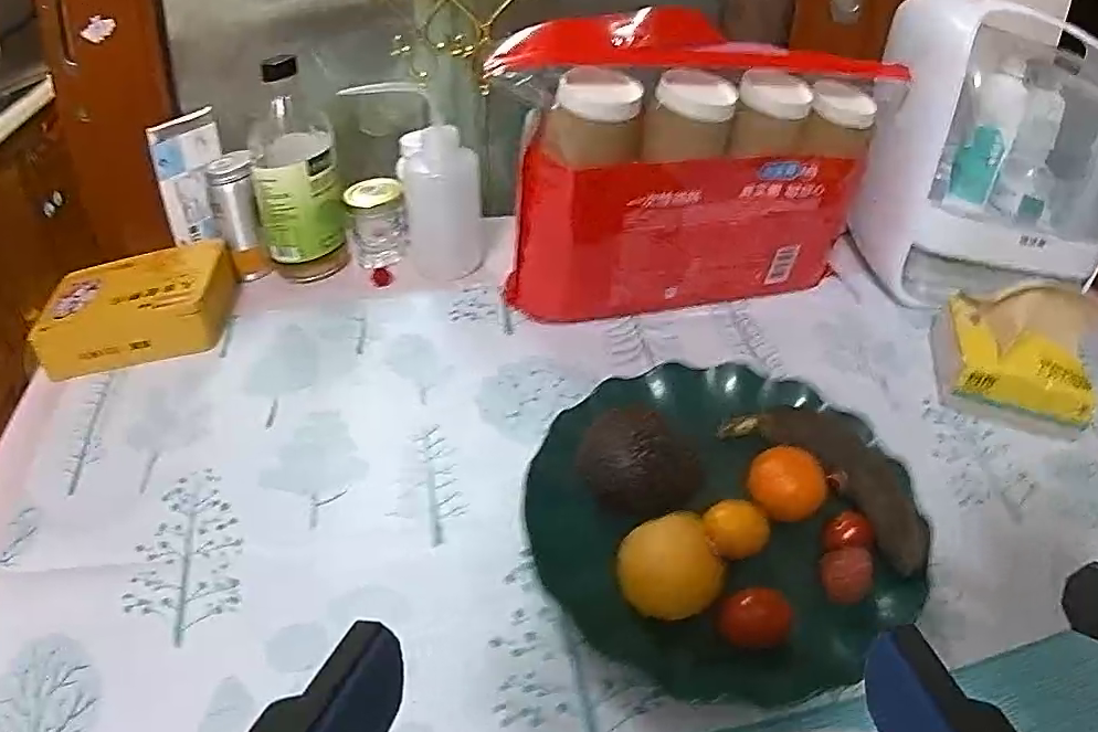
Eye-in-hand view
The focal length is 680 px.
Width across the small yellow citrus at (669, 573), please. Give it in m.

Roughly 0.049 m.

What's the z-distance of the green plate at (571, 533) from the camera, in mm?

Approximately 371 mm.

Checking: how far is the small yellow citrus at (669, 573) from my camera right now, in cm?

It's 32.3 cm away.

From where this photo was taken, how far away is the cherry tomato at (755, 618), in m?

Depth: 0.328 m.

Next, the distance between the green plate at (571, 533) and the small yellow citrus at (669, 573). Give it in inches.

Best guess: 2.8 in.

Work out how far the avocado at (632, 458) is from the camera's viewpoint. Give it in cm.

The camera is 35.7 cm from the avocado at (632, 458).

